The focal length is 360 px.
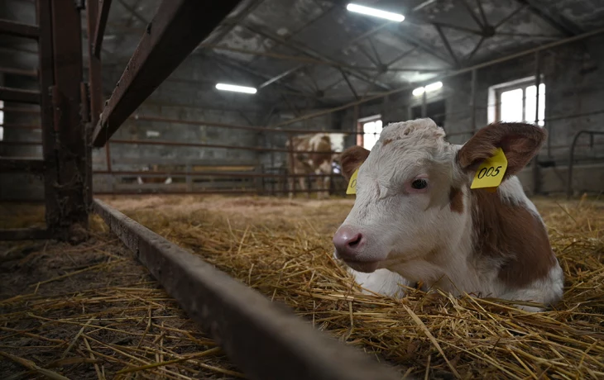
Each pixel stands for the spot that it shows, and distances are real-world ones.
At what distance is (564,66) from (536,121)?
5.45 m

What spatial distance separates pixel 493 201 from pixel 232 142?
55.6 feet

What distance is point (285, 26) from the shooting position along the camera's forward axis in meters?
11.8

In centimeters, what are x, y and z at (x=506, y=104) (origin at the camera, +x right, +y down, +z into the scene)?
(643, -269, 1130)

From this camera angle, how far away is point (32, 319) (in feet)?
4.32

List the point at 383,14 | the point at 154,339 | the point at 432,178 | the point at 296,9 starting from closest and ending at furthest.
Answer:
the point at 154,339 → the point at 432,178 → the point at 383,14 → the point at 296,9

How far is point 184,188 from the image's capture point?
11281 mm

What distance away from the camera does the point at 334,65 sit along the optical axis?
11398 mm

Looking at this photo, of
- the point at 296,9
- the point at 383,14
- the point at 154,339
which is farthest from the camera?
the point at 296,9

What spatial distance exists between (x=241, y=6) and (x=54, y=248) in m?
10.3

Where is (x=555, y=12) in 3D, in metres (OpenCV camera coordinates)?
(6.06, -4.24, 8.60)

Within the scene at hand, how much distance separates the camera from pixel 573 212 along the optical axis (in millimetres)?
3895

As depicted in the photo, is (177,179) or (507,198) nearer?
(507,198)

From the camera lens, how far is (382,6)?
8.27 metres

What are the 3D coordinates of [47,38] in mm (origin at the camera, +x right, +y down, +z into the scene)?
(-1768, -1055, 2502)

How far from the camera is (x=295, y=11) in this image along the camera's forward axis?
35.5 feet

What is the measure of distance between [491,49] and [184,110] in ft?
41.4

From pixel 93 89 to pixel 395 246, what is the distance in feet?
7.21

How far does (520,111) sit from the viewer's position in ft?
35.4

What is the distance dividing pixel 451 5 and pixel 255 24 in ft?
20.4

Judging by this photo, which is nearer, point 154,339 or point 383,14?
point 154,339

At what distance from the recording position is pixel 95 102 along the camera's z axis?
2.42 metres

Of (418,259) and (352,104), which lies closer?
(418,259)
